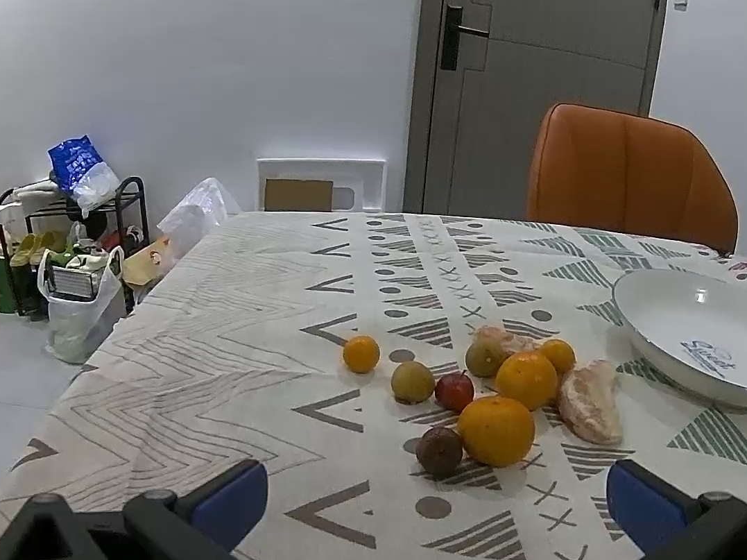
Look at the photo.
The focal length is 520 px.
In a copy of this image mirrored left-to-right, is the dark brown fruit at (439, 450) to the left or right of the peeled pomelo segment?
Right.
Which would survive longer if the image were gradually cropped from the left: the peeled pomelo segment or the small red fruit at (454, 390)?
The peeled pomelo segment.
